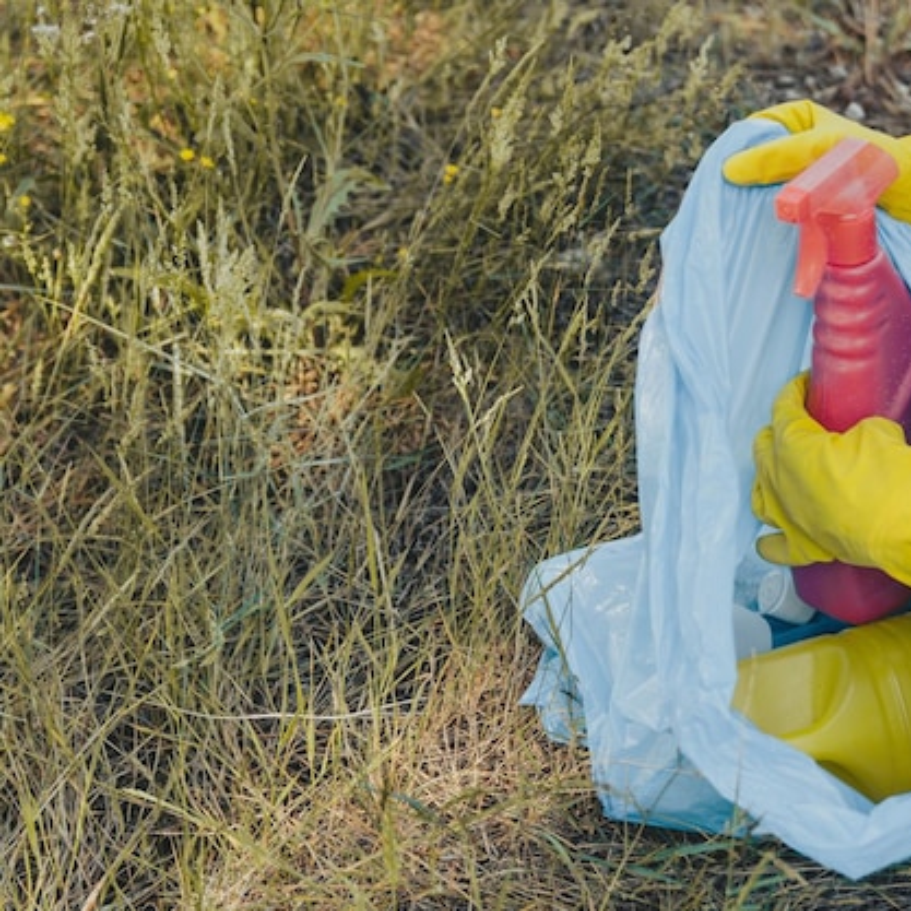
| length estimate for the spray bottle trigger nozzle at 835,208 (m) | 0.1 |
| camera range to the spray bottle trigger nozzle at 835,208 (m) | 1.3 |
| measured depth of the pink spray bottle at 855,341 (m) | 1.4 |
